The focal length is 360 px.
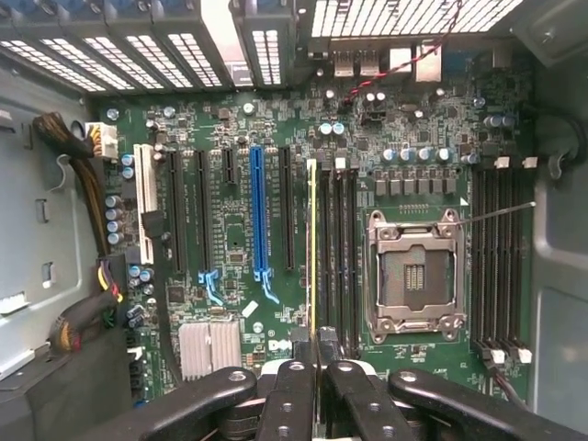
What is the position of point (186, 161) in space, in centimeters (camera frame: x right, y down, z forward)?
(-8.0, -4.8, 27.0)

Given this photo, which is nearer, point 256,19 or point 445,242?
point 256,19

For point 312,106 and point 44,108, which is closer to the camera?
point 44,108

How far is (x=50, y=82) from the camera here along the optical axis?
0.725ft

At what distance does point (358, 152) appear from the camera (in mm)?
270

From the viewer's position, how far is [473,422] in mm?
83

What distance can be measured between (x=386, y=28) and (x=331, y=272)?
16.8cm

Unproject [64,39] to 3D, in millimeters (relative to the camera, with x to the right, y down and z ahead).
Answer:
(-108, -88, 169)

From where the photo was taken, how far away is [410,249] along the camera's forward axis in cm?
27.3

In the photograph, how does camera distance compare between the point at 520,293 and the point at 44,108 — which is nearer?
the point at 44,108

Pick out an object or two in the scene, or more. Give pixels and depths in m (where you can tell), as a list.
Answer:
- processor socket [413,275]: 0.275 m
- ram [312,249]
- motherboard [230,139]: 0.269 m

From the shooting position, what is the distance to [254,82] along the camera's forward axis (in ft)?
0.818

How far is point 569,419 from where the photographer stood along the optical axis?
25.0cm

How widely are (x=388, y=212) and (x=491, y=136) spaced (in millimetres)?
96

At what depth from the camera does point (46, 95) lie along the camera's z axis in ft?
0.721

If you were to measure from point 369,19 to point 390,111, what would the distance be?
0.076 meters

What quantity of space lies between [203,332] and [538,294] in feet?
0.839

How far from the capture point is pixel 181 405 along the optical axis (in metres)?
0.084
